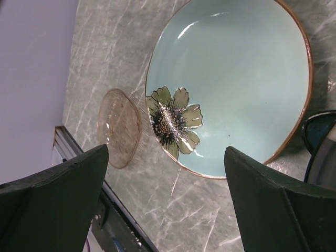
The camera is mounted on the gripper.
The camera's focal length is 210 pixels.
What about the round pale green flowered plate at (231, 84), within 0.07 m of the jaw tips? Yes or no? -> No.
